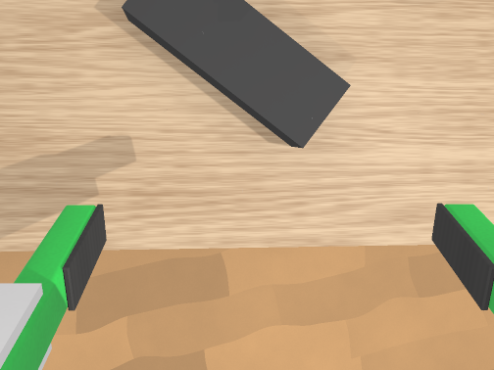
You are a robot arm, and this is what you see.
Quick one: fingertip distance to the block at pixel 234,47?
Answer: Around 17.7 cm.
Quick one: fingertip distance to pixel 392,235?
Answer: Around 23.3 cm.
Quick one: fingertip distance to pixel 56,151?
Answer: Around 22.4 cm.
